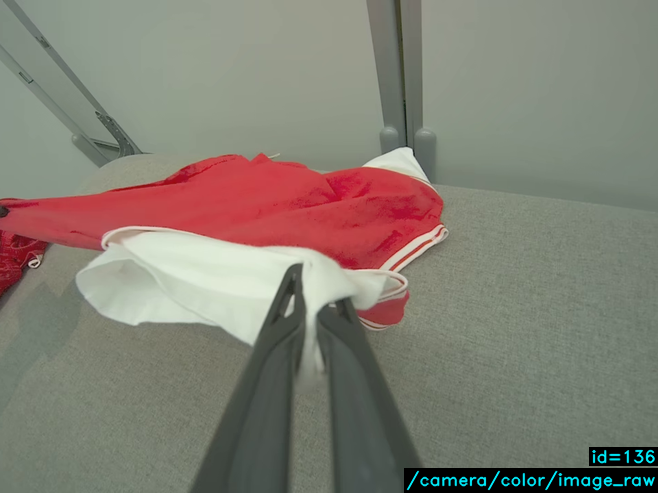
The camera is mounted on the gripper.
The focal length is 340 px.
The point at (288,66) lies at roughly 654 mm from the camera.
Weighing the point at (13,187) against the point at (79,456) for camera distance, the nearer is the point at (79,456).
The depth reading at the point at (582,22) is 428 mm.
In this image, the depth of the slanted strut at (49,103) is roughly 955 mm.
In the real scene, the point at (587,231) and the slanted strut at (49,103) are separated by 1343 mm, point to point.
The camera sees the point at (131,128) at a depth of 1103 mm.
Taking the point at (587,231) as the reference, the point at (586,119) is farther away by 182 mm.
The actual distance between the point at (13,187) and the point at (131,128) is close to 401 mm.
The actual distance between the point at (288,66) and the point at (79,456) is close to 684 mm.
